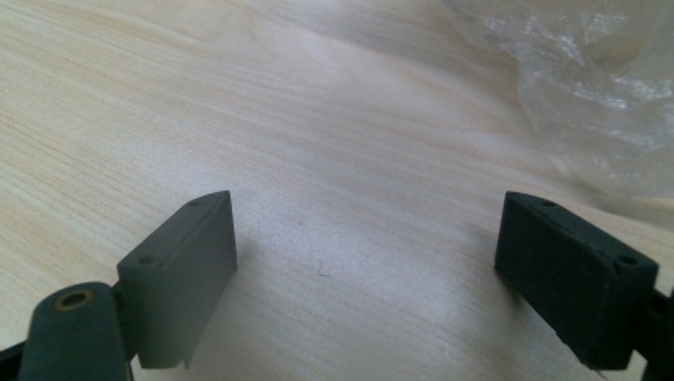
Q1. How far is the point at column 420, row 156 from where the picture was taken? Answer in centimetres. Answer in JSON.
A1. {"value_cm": 12.5}

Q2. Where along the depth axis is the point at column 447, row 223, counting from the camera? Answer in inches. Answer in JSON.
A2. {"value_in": 4.4}

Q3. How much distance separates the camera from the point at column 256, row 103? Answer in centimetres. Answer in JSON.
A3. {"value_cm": 13.7}

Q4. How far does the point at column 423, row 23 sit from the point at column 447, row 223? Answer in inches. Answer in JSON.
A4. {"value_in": 3.9}

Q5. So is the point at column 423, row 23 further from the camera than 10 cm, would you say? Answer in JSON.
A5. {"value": true}

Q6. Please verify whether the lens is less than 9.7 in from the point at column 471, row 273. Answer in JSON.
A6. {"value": true}

